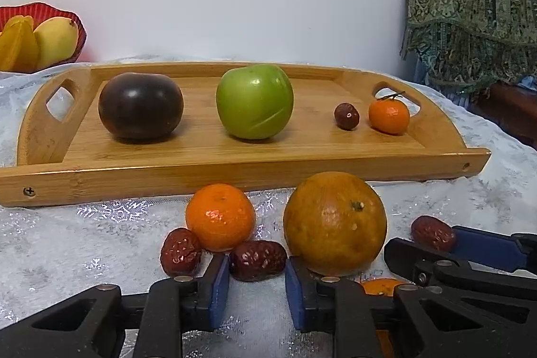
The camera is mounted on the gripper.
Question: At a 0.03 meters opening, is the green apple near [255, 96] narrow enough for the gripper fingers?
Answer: no

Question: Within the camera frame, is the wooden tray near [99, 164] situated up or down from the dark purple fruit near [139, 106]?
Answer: down

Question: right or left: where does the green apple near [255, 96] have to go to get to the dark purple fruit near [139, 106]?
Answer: left

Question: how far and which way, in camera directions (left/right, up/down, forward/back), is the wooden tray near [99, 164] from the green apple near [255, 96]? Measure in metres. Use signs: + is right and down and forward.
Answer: (-0.088, +0.050, -0.057)

